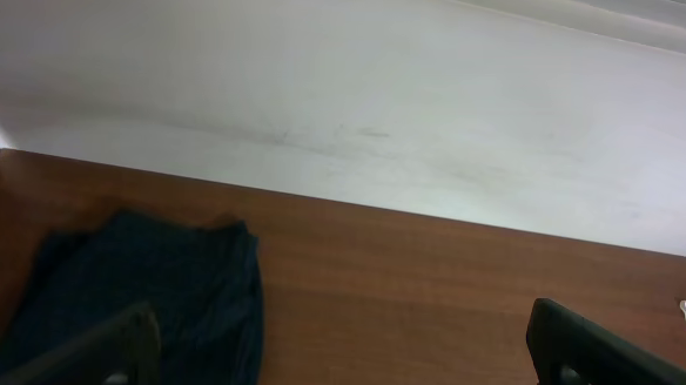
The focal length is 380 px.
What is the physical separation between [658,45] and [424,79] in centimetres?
22.0

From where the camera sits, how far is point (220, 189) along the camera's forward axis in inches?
23.55

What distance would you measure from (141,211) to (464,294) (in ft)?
1.62

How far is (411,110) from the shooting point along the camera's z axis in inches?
17.70

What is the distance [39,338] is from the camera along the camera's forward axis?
417 mm

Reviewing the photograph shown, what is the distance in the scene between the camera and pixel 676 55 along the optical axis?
362 mm

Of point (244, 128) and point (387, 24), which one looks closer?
point (387, 24)

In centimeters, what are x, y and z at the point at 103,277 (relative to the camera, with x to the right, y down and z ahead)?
(-28.7, 10.2, 45.9)

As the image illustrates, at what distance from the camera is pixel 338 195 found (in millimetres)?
612

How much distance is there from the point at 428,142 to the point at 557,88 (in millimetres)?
157

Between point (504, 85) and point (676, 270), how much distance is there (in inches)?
22.44

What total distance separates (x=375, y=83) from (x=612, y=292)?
545 mm

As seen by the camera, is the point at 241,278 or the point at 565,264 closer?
the point at 241,278

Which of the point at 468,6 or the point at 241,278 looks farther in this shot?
the point at 241,278

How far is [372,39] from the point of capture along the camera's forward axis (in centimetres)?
37.3

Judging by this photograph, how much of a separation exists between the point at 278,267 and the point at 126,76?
308mm

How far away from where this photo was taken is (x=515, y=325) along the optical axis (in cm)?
56.5

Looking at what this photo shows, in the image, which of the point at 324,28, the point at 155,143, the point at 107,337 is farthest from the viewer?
the point at 155,143

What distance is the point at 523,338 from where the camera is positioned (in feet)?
1.83

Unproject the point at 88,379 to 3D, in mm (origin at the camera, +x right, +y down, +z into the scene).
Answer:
(-47, 35, 71)

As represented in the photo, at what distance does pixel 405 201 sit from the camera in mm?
612

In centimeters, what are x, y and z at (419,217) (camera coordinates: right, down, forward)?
(12.9, 4.2, 63.8)

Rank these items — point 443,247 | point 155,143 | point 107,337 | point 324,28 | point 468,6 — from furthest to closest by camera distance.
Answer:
point 443,247 → point 155,143 → point 324,28 → point 468,6 → point 107,337
